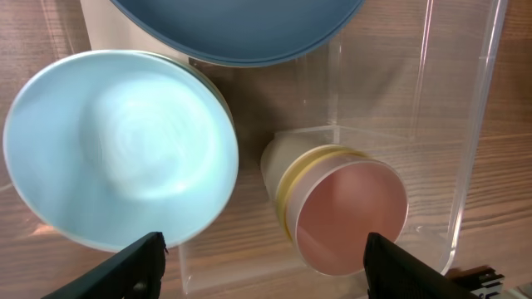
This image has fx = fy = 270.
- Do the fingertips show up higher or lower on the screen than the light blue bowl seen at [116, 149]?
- Lower.
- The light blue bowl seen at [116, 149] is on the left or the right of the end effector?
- Left.
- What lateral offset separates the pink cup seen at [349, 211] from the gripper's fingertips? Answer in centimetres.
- 5.3 centimetres right.
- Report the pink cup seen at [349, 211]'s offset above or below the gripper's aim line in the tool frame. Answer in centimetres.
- 3.8 centimetres down.
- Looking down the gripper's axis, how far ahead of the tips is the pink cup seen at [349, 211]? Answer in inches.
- 2.6 inches.
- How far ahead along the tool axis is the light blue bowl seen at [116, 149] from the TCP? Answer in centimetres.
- 11.4 centimetres.
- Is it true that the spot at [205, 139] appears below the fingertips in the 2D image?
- No.
